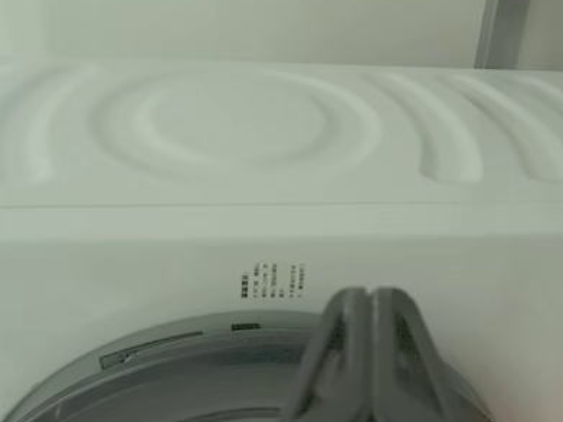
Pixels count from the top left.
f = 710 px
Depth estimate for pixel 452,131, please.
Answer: 65.7 cm
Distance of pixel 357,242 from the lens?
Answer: 47.6 cm
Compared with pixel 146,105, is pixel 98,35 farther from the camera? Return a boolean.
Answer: true
